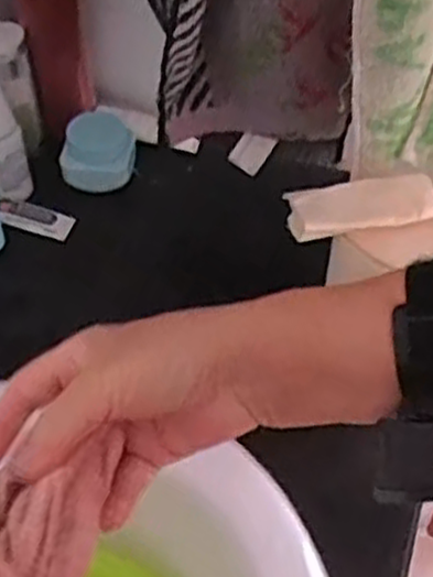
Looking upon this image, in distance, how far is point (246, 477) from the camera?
0.64m

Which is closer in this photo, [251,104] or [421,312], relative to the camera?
[421,312]

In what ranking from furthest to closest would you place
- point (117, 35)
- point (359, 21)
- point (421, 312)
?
point (117, 35)
point (359, 21)
point (421, 312)

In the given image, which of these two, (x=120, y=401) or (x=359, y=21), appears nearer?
(x=120, y=401)

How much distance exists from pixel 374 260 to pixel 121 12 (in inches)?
15.79

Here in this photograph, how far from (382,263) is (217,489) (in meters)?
0.21

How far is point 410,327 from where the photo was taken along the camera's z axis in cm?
37.1

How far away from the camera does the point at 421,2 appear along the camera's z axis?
0.52 m

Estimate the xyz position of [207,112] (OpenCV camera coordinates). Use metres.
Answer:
(-0.008, -0.151, 0.697)

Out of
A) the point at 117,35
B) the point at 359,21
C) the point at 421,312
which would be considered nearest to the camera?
the point at 421,312

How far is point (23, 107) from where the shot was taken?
0.79 m

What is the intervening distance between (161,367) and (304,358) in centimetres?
6.6

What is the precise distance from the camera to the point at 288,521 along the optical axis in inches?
25.10

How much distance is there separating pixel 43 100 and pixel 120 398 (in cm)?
50.6

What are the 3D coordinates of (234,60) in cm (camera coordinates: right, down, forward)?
(1.4, -18.4, 64.6)

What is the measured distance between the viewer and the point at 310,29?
1.974 feet

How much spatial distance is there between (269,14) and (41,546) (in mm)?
400

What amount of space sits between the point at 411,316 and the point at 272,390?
0.243ft

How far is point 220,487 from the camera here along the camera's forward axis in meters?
0.64

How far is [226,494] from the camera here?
0.64m

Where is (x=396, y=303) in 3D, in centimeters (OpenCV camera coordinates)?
(8.4, 0.7, 38.1)

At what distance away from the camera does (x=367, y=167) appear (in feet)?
2.09

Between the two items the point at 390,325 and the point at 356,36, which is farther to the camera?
the point at 356,36
